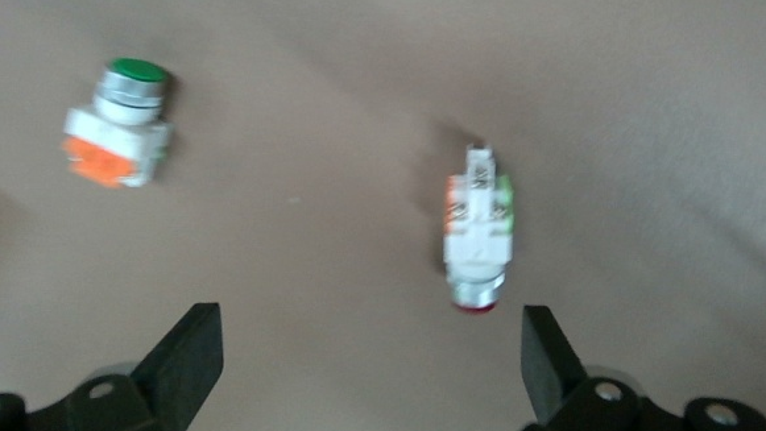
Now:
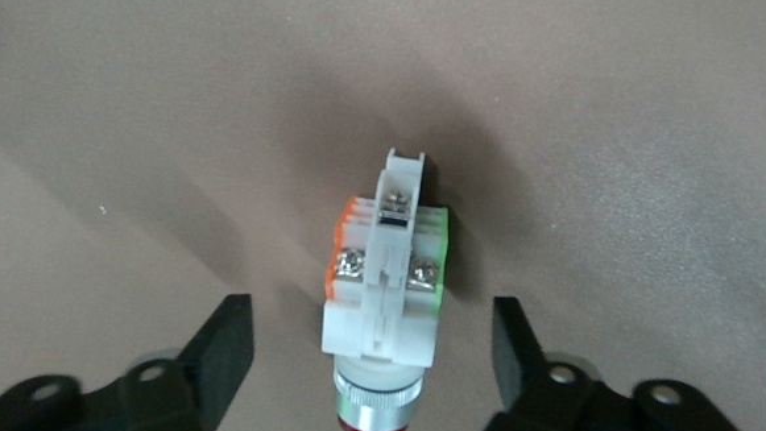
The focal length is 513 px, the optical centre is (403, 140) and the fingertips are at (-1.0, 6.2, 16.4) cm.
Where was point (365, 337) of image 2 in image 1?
[469, 251]
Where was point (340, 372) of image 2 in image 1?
[455, 274]
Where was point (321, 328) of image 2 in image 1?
[442, 249]
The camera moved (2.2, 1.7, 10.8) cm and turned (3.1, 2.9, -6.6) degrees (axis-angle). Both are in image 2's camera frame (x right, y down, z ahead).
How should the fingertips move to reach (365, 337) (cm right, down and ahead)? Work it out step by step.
Same point in image 1: (469, 251)
Lens distortion: small
Without the rotation = (469, 251) rotated by (-3.1, -2.9, 6.6) degrees = (429, 285)
Parallax in x = 429 - 365 = 64 px
Pixels from centre = 429 - 403 = 26 px
Depth = (focal length * move right - pixels from centre * move ahead) / parallax = (513 * 2.2 - 26 * 10.8) / 64 = (1128.6 - 280.8) / 64 = 847.8 / 64 = 13.2 cm
Right of the camera = (x - centre x) * depth / focal length = (365 - 403) * 13.2 / 513 = -1.0 cm
Down from the camera = (y - centre y) * depth / focal length = (337 - 140) * 13.2 / 513 = 5.1 cm
Offset = (right, down, depth) - fingertips = (-1.0, 5.1, 13.2) - (-1.0, 6.2, 16.4) = (0.0, -1.1, -3.2) cm
Between the fingers? maybe
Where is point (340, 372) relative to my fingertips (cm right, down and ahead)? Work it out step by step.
Same point in image 1: (455, 274)
Lens distortion: small
Without the rotation = (455, 274) rotated by (-3.1, -2.9, 6.6) degrees = (412, 307)
Parallax in x = 412 - 340 = 72 px
Pixels from centre = 412 - 403 = 9 px
Depth = (focal length * move right - pixels from centre * move ahead) / parallax = (513 * 2.2 - 9 * 10.8) / 72 = (1128.6 - 97.2) / 72 = 1031.4 / 72 = 14.3 cm
Right of the camera = (x - centre x) * depth / focal length = (340 - 403) * 14.3 / 513 = -1.8 cm
Down from the camera = (y - centre y) * depth / focal length = (372 - 140) * 14.3 / 513 = 6.5 cm
Offset = (right, down, depth) - fingertips = (-1.8, 6.5, 14.3) - (-1.0, 6.2, 16.4) = (-0.8, 0.3, -2.1) cm
Between the fingers? yes
